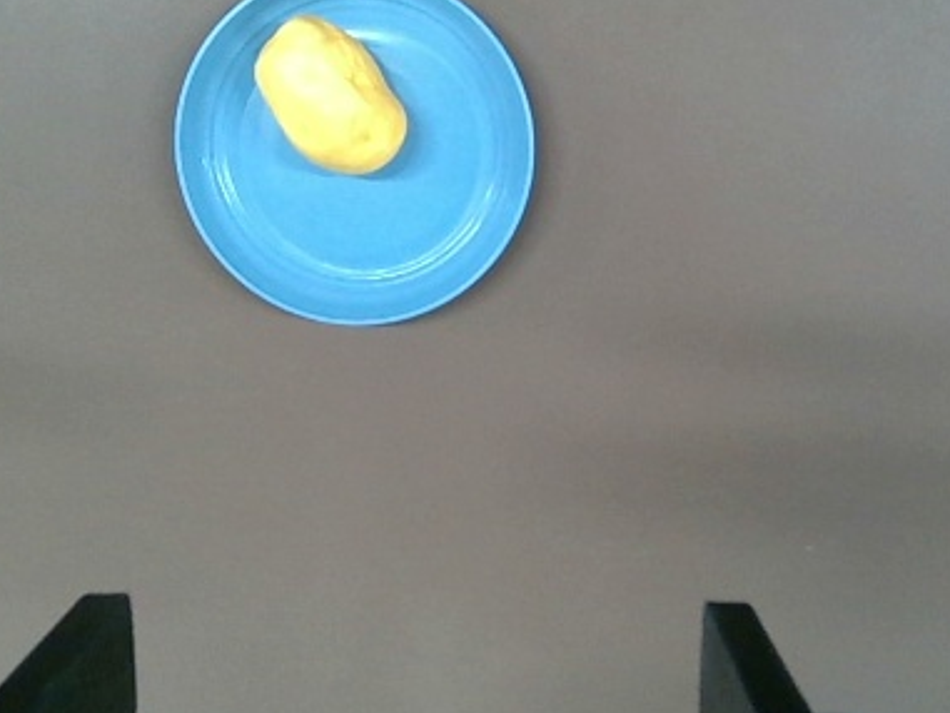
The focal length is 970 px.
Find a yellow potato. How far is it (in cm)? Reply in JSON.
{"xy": [330, 100], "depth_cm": 50.4}
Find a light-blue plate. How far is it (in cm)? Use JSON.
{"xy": [387, 245], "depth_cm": 56.1}
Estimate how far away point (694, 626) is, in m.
0.617
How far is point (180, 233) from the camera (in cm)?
56.9
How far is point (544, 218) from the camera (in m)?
0.568
